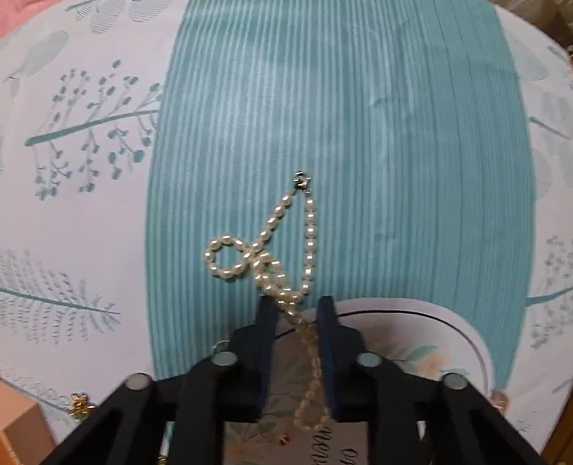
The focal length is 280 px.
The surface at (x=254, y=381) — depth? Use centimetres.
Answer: 7.2
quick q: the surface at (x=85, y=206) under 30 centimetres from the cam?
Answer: yep
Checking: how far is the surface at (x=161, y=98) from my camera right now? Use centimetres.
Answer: 12.4
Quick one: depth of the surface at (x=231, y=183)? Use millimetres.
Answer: 127
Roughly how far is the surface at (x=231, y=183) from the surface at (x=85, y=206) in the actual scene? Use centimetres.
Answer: 8.2
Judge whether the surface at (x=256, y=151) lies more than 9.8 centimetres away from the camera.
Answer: yep
